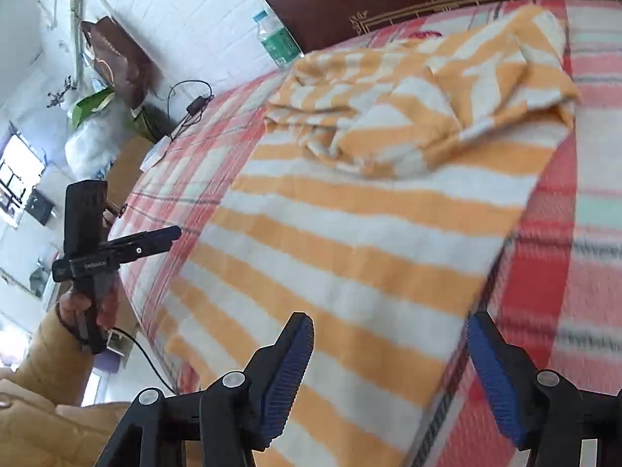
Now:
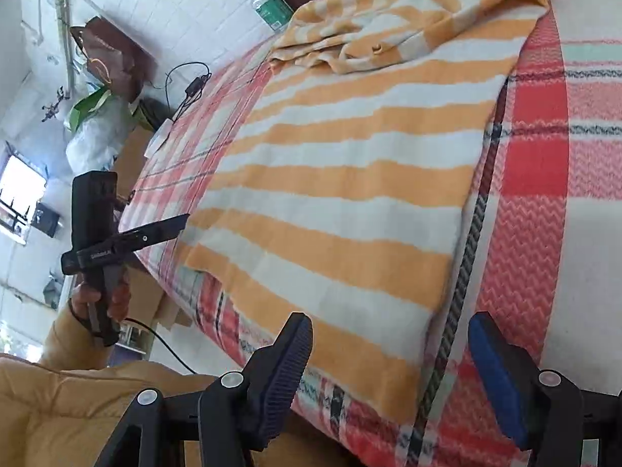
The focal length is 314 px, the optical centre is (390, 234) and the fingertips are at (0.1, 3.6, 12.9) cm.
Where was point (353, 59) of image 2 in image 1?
[343, 162]
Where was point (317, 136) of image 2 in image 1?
[297, 250]
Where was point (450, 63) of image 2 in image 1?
[448, 199]
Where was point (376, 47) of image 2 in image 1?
[368, 162]
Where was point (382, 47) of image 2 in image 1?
[374, 165]
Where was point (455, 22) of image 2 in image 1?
[462, 143]
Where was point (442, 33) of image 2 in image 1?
[445, 154]
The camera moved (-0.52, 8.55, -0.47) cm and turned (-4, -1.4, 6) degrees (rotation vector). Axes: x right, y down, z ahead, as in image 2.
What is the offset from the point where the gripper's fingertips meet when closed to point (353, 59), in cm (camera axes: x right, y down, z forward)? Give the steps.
In image 1: (343, 162)
Lens distortion: too large to triangulate
Depth ~ 25.7 cm
Right of the camera ~ -3.5 cm
Down from the camera ~ -16.2 cm
Offset = (right, down, depth) - fingertips = (-3.5, -16.2, 25.7) - (0.1, 3.6, 12.9) = (-3.6, -19.8, 12.8) cm
Between the fingers? no
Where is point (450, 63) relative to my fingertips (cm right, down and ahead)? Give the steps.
In image 1: (448, 199)
Lens distortion: too large to triangulate
Depth ~ 20.7 cm
Right of the camera ~ 4.4 cm
Down from the camera ~ -12.8 cm
Offset = (right, down, depth) - fingertips = (4.4, -12.8, 20.7) - (0.1, 3.6, 12.9) = (4.3, -16.4, 7.8) cm
Between the fingers? no
